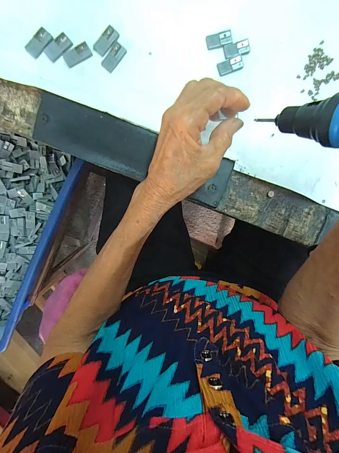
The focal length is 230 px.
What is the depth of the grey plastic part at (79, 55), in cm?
23.4
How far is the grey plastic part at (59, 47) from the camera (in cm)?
23.1
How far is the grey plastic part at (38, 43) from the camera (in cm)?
22.9
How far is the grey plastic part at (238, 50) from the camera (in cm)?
24.9
